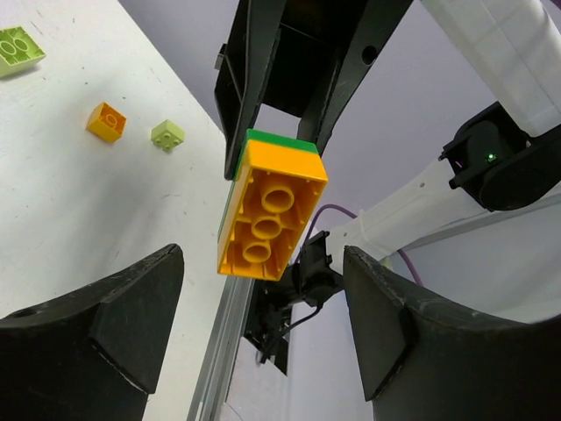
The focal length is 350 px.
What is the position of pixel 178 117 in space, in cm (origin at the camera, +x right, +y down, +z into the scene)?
(-15.1, -15.2, 54.3)

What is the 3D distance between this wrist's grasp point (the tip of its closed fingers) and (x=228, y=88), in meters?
0.110

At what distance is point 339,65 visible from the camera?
6.65 inches

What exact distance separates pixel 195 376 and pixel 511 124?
432mm

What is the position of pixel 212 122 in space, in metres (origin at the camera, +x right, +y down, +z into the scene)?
(-0.113, -0.168, 0.630)

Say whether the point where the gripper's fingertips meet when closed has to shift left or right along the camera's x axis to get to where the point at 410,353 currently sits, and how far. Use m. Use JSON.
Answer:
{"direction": "right", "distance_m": 0.035}

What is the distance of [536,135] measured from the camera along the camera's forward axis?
30.6 centimetres

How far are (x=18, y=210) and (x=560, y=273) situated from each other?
1129 mm

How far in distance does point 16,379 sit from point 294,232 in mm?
112

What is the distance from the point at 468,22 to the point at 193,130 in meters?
0.421

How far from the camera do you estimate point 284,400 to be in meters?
0.508

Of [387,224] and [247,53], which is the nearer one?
[247,53]

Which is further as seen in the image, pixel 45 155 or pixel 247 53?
pixel 45 155

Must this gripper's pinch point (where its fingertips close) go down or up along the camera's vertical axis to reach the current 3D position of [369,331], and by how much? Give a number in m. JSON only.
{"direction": "down", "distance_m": 0.020}

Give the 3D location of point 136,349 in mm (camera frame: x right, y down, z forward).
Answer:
(-40, 40, 100)

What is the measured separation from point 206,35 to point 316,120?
1.678ft

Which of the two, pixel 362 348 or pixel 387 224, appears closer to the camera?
pixel 362 348

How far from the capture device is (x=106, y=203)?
0.370 metres

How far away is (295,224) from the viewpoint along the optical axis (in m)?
0.150

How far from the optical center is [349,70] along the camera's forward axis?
0.168 meters

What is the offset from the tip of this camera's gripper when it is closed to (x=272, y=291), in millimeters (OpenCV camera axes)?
(2, 106, 396)

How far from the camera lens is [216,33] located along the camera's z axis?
587mm

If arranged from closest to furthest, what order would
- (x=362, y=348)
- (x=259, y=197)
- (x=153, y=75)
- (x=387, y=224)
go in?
(x=362, y=348)
(x=259, y=197)
(x=387, y=224)
(x=153, y=75)

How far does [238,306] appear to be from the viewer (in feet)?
1.625

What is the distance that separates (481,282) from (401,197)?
2.372ft

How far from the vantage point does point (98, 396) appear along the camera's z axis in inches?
3.10

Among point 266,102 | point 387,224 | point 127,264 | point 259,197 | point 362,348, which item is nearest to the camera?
point 362,348
